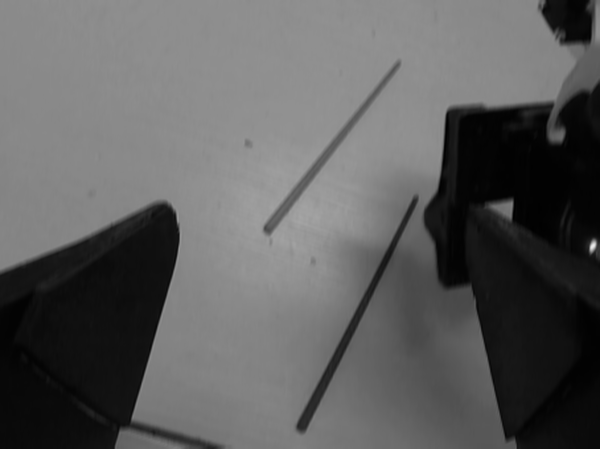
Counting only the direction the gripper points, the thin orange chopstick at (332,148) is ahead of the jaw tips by 0.189m.
